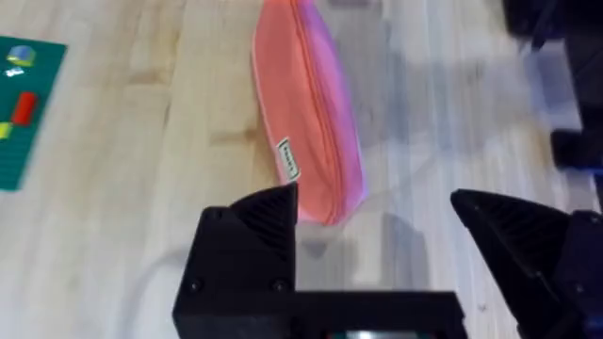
Q1. How far from the camera would you say the green board @ (26, 149) is in cm?
A1. 32.6

Q2. Checking: how far is the spot at (151, 172) from my camera right now in cm?
A2. 33.1

Q3. Please tell me the depth of the spot at (455, 250) as seen from the camera. In cm, please.
A3. 33.3

Q4. How far is it from the green board @ (26, 149) over to the spot at (566, 125) in cm?
A4. 56.2

Q5. Tell me the distance from the viewpoint to the spot at (480, 270). In cm, please.
A5. 33.0

Q6. Can you estimate how far the spot at (480, 270) is from the spot at (455, 250) in cm?
A6. 3.0

Q7. Give the 3D distance separating the spot at (112, 164) and the spot at (151, 172). In cm, please.
A7. 3.8

